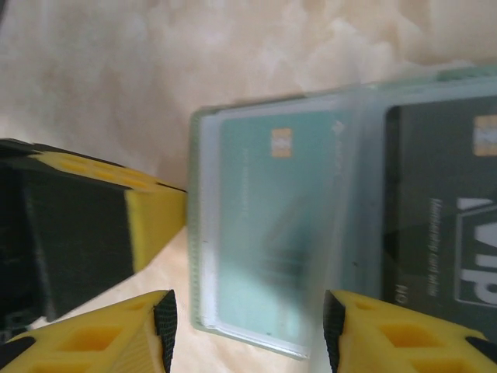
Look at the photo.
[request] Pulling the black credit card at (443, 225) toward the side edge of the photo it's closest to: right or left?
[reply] right
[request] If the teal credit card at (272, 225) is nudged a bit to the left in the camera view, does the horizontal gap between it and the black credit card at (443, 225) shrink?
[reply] no
